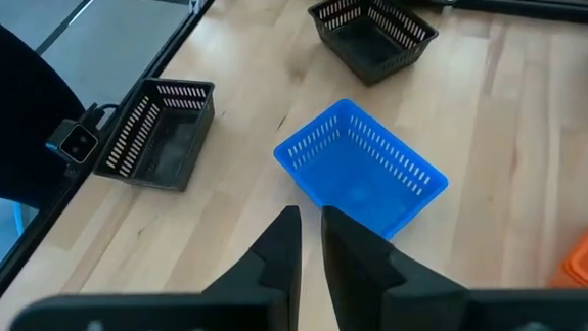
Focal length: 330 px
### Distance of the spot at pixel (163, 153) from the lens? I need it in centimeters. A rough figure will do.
46 centimeters

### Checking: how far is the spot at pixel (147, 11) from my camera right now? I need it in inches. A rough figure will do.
79 inches

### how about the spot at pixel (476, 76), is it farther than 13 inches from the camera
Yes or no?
yes

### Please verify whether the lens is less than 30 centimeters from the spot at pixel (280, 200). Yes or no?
no

